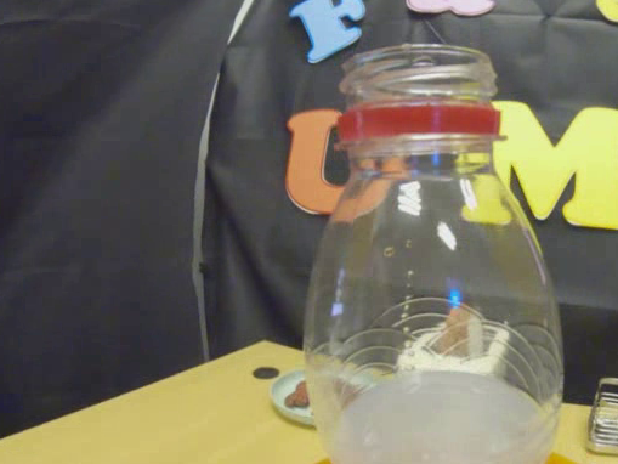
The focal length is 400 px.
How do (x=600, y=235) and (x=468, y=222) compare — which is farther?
(x=600, y=235)

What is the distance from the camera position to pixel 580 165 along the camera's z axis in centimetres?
64.0

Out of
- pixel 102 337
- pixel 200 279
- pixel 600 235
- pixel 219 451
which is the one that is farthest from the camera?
pixel 200 279

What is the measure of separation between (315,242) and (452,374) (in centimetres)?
94.1

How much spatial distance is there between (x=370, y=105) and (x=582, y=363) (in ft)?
2.489

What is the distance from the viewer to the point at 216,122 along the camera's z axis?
1289 mm

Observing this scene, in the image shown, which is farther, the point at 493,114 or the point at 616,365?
the point at 616,365

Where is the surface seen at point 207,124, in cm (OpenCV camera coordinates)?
(-37.2, -42.4, 130.6)

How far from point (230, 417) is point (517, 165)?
29.91 inches

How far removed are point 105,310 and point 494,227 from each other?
1.194 m

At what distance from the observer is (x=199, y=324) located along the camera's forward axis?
124.9 centimetres

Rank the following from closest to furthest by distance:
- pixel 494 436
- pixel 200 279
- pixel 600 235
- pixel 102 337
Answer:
1. pixel 494 436
2. pixel 600 235
3. pixel 102 337
4. pixel 200 279

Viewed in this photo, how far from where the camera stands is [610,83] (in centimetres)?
62.4

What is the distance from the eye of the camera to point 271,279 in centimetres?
107.2

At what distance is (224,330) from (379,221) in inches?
48.24

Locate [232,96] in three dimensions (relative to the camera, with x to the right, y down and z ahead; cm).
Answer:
(-28.6, -51.7, 125.9)

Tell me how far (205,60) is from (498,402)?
147.6 cm

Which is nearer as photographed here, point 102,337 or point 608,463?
point 608,463

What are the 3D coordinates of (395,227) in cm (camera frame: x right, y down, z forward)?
(1.6, -0.1, 7.4)

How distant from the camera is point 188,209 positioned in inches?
49.26

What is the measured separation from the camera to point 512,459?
0.064m

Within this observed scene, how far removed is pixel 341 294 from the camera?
3.11 inches

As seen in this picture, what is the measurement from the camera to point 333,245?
8.4 centimetres
